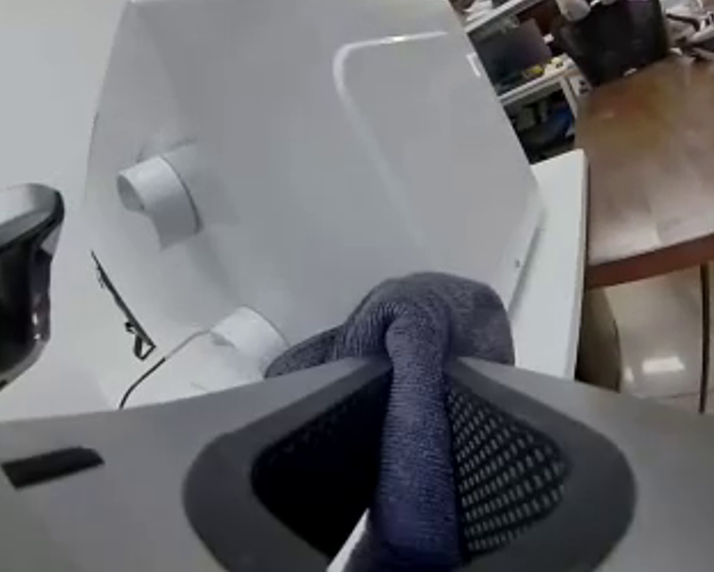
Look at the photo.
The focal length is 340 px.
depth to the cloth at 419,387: 10.5 centimeters
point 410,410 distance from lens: 10.2 centimeters
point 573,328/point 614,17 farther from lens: point 614,17
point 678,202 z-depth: 24.8 centimeters
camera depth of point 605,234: 29.7 centimeters
